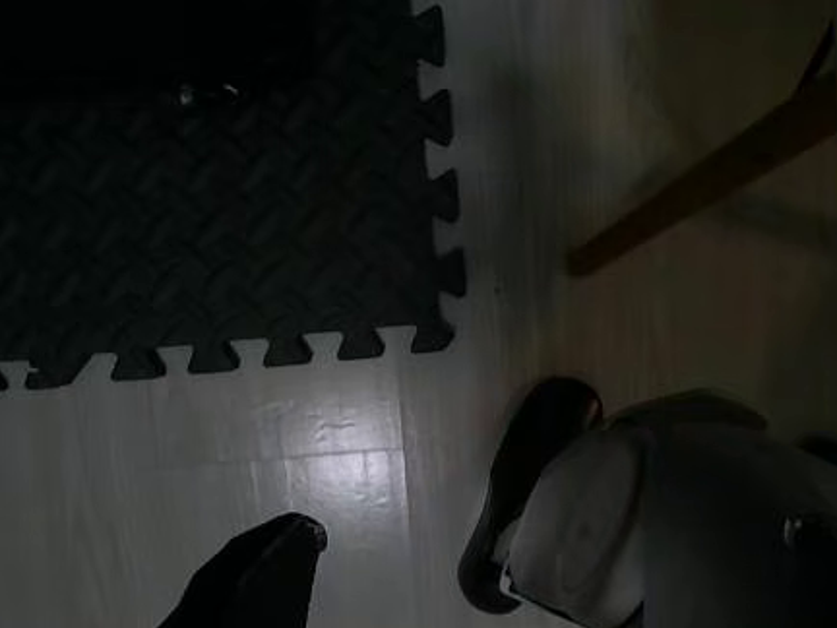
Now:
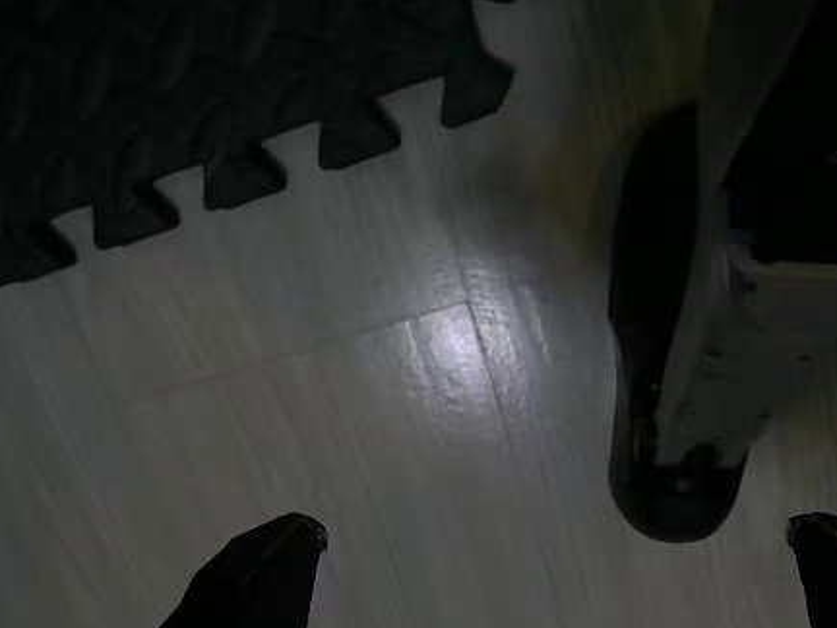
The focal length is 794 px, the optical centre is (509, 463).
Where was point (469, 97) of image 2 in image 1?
[429, 340]
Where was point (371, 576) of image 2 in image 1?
hidden
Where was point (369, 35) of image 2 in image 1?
[382, 300]
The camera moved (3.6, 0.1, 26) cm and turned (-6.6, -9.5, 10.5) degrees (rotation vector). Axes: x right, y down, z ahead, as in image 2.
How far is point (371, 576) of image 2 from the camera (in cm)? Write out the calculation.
In image 1: hidden, so can't triangulate
Depth ≈ 48.6 cm
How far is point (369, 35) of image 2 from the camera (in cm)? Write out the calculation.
In image 1: (382, 300)
Lens distortion: small
Without the rotation = (382, 300) rotated by (6.6, 9.5, -10.5) degrees = (476, 220)
Parallax in y = 220 − 35 = 185 px
Pixels from centre = 220 − 463 = -243 px
Depth = (focal length × move down − pixels from centre × move ahead) ÷ parallax = (794 × 0.1 − (-243) × 26) ÷ 185 = (79.4 − (-6318)) ÷ 185 = 6397.4 ÷ 185 = 34.6 cm
